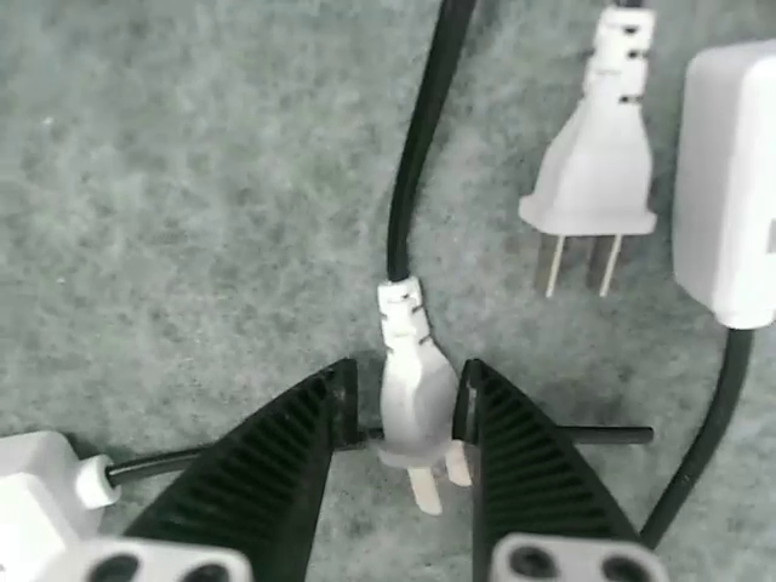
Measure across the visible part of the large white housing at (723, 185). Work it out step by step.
Physical size ~ 5.4 cm
Edge pixels: (723, 46), (723, 324)
Size in pixels = 324 - 46 = 278 px
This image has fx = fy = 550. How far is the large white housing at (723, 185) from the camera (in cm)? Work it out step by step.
Depth = focal length * physical size / size in pixels = 550 * 5.4 / 278 = 10.7 cm
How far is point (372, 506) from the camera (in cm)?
14.4
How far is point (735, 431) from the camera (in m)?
0.15
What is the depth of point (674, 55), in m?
0.11
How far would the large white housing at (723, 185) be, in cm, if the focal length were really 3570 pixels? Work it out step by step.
Depth = focal length * physical size / size in pixels = 3570 * 5.4 / 278 = 69.3 cm
